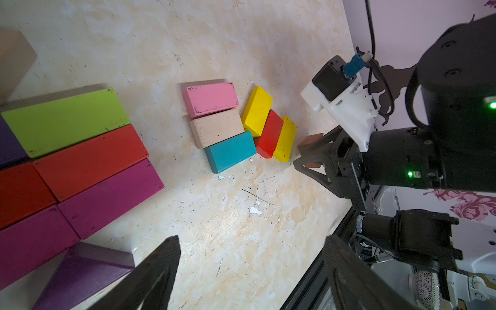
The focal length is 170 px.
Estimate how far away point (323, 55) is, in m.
0.397
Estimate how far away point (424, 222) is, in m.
0.297
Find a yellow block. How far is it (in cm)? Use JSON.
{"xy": [255, 113], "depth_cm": 22.9}
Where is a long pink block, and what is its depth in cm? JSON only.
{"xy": [100, 203], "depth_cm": 12.8}
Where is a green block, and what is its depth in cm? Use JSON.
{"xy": [49, 126], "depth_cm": 11.6}
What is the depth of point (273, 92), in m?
0.278
